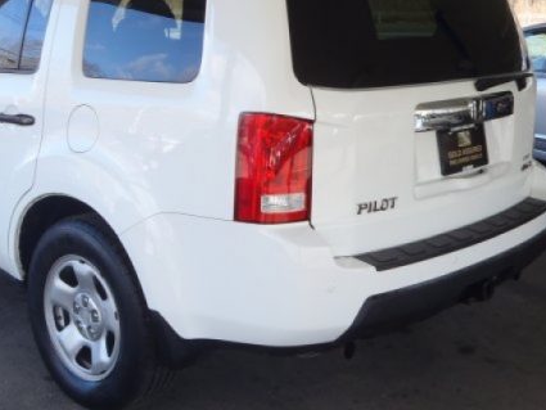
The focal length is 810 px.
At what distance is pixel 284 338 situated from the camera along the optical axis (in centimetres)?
272

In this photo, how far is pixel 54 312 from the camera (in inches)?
136

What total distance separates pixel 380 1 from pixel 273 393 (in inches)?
69.1

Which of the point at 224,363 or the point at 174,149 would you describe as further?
the point at 224,363

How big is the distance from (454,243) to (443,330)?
1.34 m

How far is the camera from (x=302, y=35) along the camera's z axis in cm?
268

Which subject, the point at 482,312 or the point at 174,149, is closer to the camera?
the point at 174,149

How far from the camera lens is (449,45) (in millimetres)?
3171

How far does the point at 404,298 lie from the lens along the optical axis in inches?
112

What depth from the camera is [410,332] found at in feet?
14.1

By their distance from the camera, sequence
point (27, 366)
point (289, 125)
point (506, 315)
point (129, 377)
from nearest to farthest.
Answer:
1. point (289, 125)
2. point (129, 377)
3. point (27, 366)
4. point (506, 315)

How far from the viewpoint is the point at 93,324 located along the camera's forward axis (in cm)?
331

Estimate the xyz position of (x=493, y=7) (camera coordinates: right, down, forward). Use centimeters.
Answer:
(95, -85, 350)

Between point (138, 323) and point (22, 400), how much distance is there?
0.84 m

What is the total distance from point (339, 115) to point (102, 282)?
1.17m

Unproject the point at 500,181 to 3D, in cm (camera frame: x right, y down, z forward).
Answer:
(94, -10, 342)

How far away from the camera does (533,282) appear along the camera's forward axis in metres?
5.05

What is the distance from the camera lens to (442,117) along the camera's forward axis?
9.90ft

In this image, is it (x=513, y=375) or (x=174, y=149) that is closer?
(x=174, y=149)

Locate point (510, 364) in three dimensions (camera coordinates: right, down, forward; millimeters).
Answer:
(1128, 757, 3944)

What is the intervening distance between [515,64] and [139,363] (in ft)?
6.66

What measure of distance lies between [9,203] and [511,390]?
93.5 inches

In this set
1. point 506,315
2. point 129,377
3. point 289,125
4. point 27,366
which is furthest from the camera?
point 506,315
